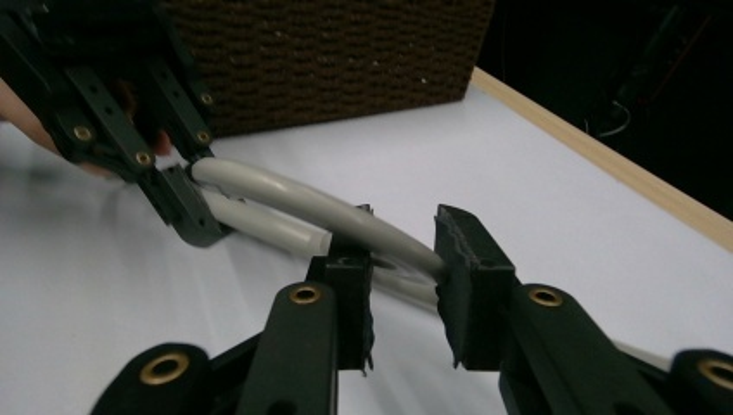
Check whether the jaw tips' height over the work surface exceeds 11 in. No.
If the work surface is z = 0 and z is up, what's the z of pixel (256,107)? 1.2 in.
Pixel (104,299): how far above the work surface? 0.0 in.
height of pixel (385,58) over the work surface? 2.5 in.
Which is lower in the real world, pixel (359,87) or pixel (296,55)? Pixel (359,87).
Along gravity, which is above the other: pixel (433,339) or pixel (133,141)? Pixel (133,141).
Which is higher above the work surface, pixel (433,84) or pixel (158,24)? Pixel (158,24).
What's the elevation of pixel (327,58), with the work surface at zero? 2.7 in.
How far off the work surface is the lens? 8.1 in.
